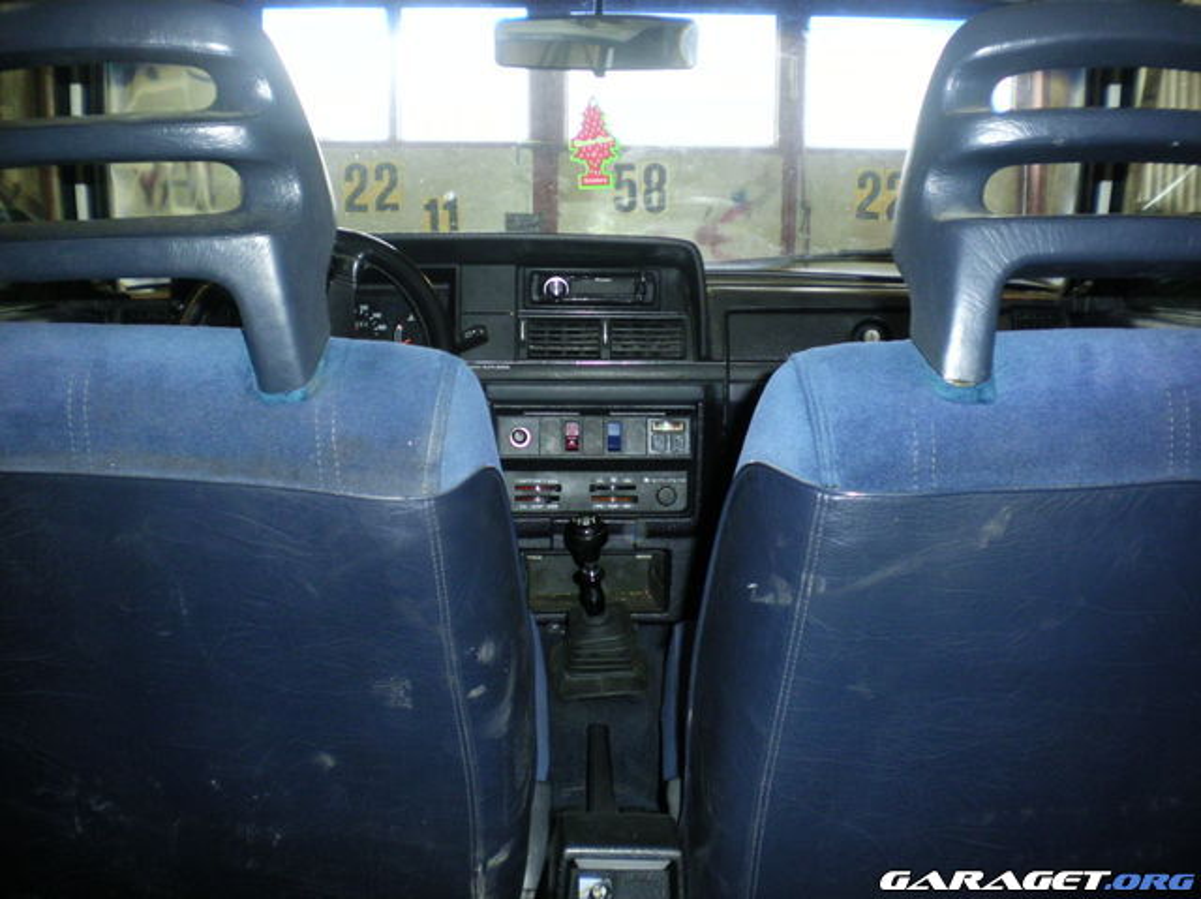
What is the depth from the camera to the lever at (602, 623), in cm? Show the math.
Edge pixels: (600, 518), (598, 698)
True size across the view ≈ 21.1 cm
Apparent size = √((600 − 598)² + (698 − 518)²) = 180 px
Focal length ≈ 1210 px
Depth = focal length × true size ÷ apparent size = 1210 × 21.1 ÷ 180 = 141.8 cm
